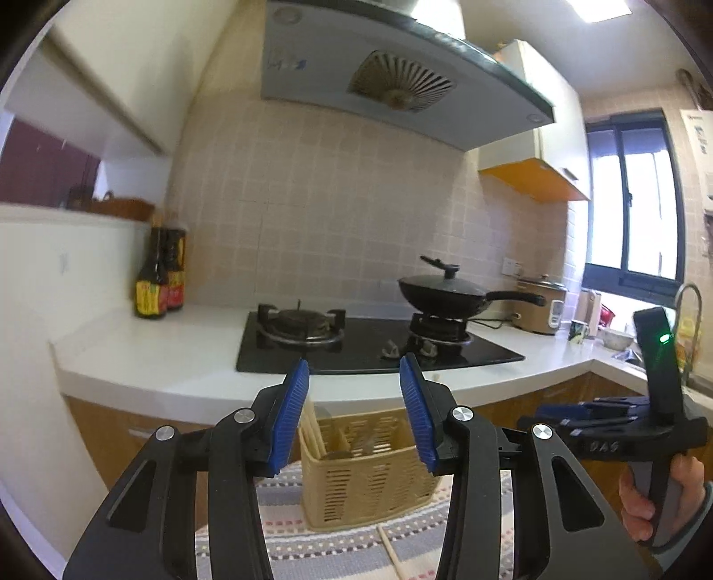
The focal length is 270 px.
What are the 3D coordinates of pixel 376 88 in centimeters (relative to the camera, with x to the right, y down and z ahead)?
(6.7, -68.2, 71.3)

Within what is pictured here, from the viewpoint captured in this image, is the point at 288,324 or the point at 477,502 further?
the point at 288,324

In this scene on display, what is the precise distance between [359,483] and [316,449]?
0.06 m

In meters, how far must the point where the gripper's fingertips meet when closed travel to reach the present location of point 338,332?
0.57

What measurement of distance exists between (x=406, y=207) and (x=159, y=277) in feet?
2.89

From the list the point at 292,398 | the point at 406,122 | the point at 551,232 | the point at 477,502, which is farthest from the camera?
the point at 551,232

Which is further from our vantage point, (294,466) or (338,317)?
(338,317)

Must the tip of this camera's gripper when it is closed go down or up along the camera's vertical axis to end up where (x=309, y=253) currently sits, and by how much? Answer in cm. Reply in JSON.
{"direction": "up", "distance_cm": 18.2}

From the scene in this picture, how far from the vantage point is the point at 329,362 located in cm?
52.4

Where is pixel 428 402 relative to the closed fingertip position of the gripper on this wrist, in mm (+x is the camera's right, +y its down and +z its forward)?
(24, 1, -46)

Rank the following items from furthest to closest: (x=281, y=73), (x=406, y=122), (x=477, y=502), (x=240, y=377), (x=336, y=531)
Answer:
(x=406, y=122), (x=281, y=73), (x=240, y=377), (x=336, y=531), (x=477, y=502)

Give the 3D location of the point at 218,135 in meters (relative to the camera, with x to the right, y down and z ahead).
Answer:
(-0.482, -0.560, 0.750)

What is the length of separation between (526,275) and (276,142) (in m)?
1.38

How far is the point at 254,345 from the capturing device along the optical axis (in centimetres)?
53.8

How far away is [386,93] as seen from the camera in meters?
0.71

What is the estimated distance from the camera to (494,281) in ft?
4.02

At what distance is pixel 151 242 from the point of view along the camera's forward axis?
0.56 meters

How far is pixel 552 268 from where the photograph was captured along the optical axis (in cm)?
121.6

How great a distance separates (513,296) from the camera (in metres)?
0.58

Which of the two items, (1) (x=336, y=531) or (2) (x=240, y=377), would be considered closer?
(1) (x=336, y=531)

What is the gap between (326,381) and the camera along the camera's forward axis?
448mm

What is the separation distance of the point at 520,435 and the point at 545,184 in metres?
1.36

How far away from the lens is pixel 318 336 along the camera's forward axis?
633 mm

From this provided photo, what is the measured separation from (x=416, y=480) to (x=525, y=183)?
1328mm

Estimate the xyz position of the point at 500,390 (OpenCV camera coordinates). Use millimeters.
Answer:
(312, 204, 508)

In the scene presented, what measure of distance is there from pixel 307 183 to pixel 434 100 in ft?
1.76

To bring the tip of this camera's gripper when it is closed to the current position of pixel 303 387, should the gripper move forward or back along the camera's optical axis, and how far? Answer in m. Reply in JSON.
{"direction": "back", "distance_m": 0.020}
